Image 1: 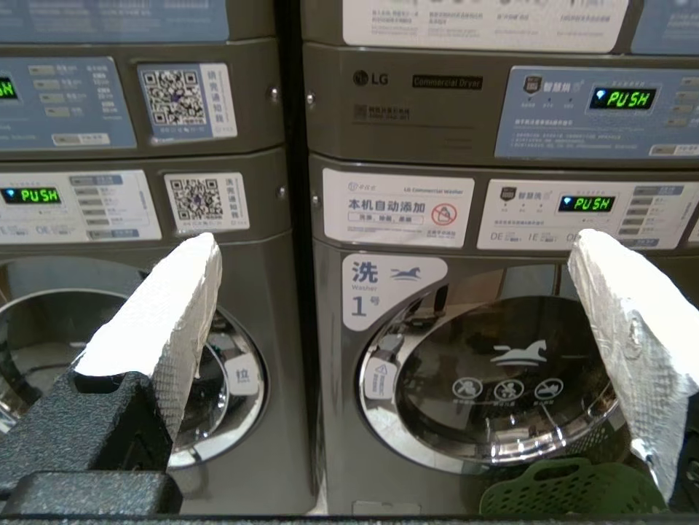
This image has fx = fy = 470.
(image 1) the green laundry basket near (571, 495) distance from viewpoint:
1.043 metres.
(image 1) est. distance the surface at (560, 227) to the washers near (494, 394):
0.369 metres.
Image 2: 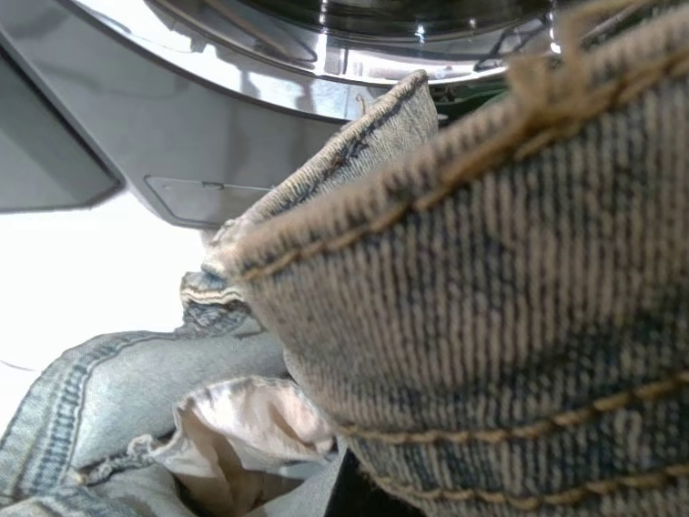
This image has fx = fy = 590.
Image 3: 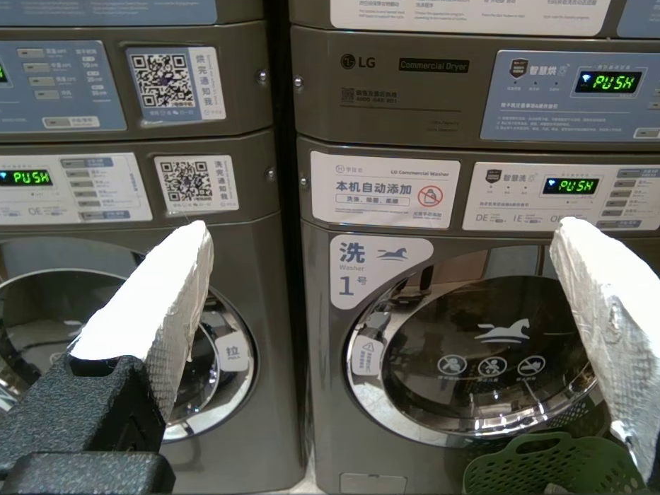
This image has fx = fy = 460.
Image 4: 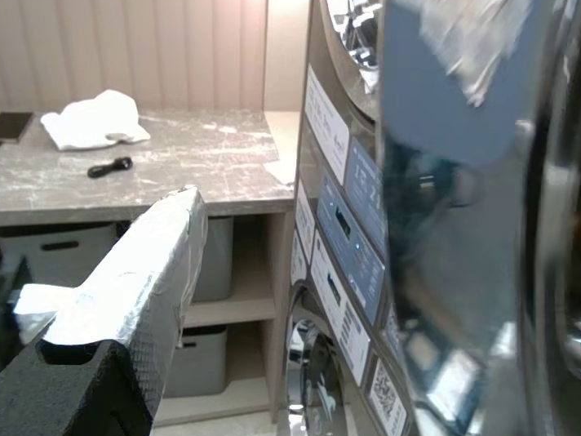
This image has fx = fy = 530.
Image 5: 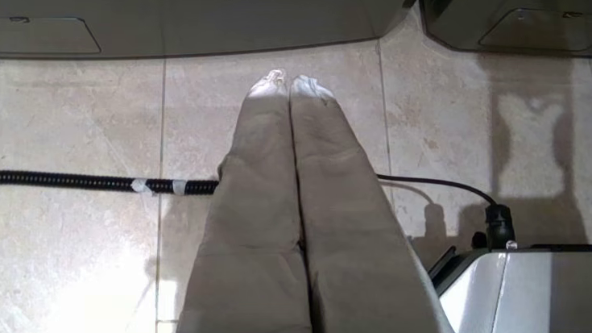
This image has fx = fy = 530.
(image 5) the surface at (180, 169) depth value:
0.767 metres.
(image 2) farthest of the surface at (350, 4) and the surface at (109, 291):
The surface at (109, 291).
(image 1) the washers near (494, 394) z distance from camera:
0.862 metres.
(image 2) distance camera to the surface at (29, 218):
0.882 metres.
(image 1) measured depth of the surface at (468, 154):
0.571 metres.
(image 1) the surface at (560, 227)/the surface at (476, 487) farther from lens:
The surface at (476, 487).
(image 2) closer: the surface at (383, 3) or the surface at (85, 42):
The surface at (383, 3).
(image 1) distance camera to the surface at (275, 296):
0.762 metres.
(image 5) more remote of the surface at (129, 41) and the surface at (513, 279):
The surface at (129, 41).
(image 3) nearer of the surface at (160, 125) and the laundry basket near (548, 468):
The surface at (160, 125).
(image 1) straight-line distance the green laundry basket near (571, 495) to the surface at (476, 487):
0.220 metres.
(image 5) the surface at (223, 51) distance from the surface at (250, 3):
0.143 metres.
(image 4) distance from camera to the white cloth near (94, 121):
1.344 metres.
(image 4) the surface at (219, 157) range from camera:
1.365 metres.
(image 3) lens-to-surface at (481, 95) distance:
0.524 metres.
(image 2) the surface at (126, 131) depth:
0.633 metres.
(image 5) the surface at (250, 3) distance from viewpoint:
0.653 metres.
